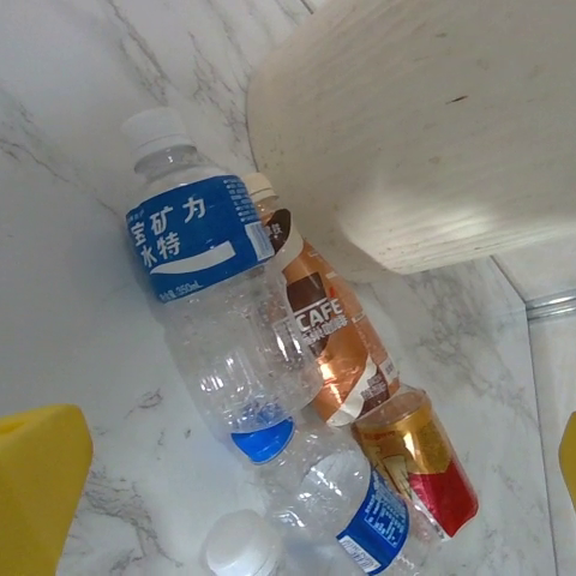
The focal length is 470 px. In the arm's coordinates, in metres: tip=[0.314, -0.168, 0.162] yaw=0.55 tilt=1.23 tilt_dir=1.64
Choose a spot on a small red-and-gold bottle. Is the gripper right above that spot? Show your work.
Small red-and-gold bottle: at (419, 461)
Spot straight below the gripper: (13, 469)
Gap right in the image ≈ 0.229 m
Gap up in the image ≈ 0.024 m
Image right, in the arm's axes = (cos(yaw), sin(yaw)) = (cos(0.55), sin(0.55)) = (0.853, 0.523)
Image up, in the arm's axes = (-sin(yaw), cos(yaw)) = (-0.523, 0.853)
Move = gap right · image right + gap up · image up = 0.229 · (0.853, 0.523) + 0.024 · (-0.523, 0.853) = (0.183, 0.140) m
Goal = tip + move = (0.314, -0.168) + (0.183, 0.140) = (0.497, -0.028) m
Distance to move = √(0.183² + 0.140²) = 0.230 m
Lined up (within 0.02 m)? 0.230 ≥ 0.02, so no
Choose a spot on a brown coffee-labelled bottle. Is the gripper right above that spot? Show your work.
Brown coffee-labelled bottle: at (328, 335)
Spot straight below the gripper: (13, 469)
Gap right in the image ≈ 0.127 m
Gap up in the image ≈ 0.083 m
Image right, in the arm's axes = (cos(yaw), sin(yaw)) = (cos(0.55), sin(0.55)) = (0.853, 0.523)
Image up, in the arm's axes = (-sin(yaw), cos(yaw)) = (-0.523, 0.853)
Move = gap right · image right + gap up · image up = 0.127 · (0.853, 0.523) + 0.083 · (-0.523, 0.853) = (0.065, 0.137) m
Goal = tip + move = (0.314, -0.168) + (0.065, 0.137) = (0.379, -0.031) m
Distance to move = √(0.065² + 0.137²) = 0.152 m
Lined up (within 0.02 m)? 0.152 ≥ 0.02, so no
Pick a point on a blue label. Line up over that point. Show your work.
Blue label: at (207, 276)
Spot straight below the gripper: (13, 469)
Gap right in the image ≈ 0.036 m
Gap up in the image ≈ 0.082 m
Image right, in the arm's axes = (cos(yaw), sin(yaw)) = (cos(0.55), sin(0.55)) = (0.853, 0.523)
Image up, in the arm's axes = (-sin(yaw), cos(yaw)) = (-0.523, 0.853)
Move = gap right · image right + gap up · image up = 0.036 · (0.853, 0.523) + 0.082 · (-0.523, 0.853) = (-0.012, 0.089) m
Goal = tip + move = (0.314, -0.168) + (-0.012, 0.089) = (0.302, -0.079) m
Distance to move = √((-0.012)² + 0.089²) = 0.090 m
Lined up already (within 0.02 m)? 0.090 ≥ 0.02, so no
